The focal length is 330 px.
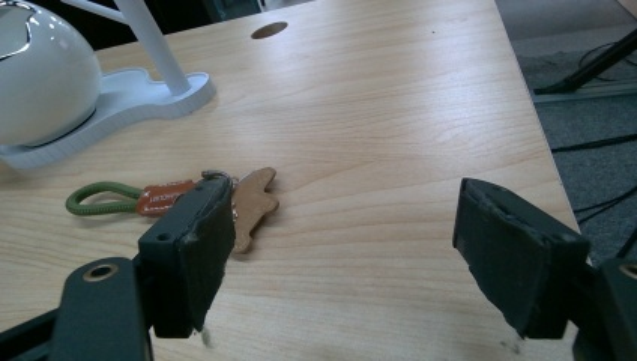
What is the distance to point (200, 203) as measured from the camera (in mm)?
82

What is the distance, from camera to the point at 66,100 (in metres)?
0.28

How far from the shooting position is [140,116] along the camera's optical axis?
0.32 meters

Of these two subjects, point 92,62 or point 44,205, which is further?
point 92,62

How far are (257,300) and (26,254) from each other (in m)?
0.18

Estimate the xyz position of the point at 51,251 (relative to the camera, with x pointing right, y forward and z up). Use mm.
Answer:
(-170, 207, -46)

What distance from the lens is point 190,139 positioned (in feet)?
0.86

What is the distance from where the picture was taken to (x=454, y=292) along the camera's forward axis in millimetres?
124

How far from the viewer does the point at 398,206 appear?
0.16 meters

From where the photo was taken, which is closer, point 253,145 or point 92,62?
point 253,145

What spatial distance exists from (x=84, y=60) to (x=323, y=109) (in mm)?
230

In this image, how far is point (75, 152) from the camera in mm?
305

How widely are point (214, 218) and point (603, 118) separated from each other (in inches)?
53.71

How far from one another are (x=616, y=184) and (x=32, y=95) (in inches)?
47.66

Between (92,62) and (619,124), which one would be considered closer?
(92,62)

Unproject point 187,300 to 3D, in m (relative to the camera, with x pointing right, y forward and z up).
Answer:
(-0.027, 0.068, -0.025)

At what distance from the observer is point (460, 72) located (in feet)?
0.75
